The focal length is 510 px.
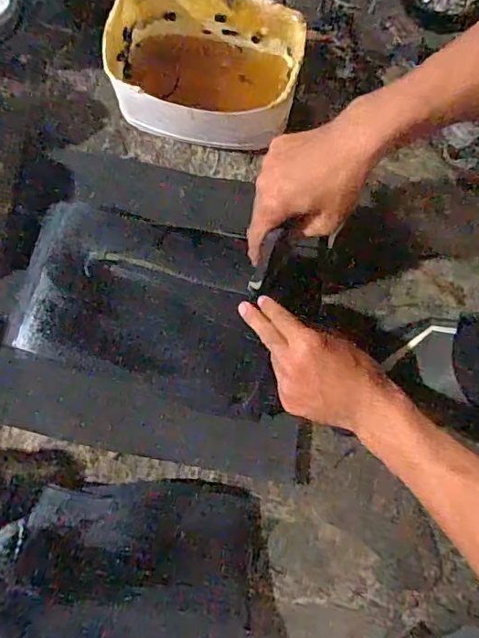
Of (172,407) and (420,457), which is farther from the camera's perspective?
(172,407)

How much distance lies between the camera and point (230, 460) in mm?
544

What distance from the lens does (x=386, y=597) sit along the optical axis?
529mm

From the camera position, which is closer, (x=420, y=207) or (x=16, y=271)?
(x=16, y=271)

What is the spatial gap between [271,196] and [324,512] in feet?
1.062

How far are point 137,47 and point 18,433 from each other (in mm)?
440

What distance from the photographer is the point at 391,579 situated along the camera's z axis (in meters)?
0.531

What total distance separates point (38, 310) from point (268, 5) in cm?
38.3

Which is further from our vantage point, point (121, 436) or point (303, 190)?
point (121, 436)

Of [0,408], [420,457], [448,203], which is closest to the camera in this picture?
[420,457]

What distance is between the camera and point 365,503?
21.35 inches

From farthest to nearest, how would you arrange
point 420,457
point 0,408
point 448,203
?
point 448,203, point 0,408, point 420,457

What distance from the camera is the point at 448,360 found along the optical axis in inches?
19.07

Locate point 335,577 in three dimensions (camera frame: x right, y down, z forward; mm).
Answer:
(91, 247, 533)

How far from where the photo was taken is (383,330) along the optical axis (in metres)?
0.545

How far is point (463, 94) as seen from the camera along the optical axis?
36.0cm

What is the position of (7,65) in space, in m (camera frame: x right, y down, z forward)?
(-0.269, -0.294, 0.552)

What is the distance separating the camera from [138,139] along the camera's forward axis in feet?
1.922

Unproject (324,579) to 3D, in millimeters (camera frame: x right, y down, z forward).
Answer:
(81, 248, 533)

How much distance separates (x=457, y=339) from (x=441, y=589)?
0.238 meters

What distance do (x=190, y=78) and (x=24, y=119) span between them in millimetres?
197

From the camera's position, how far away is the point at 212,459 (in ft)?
1.776

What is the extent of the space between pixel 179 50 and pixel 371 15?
253mm
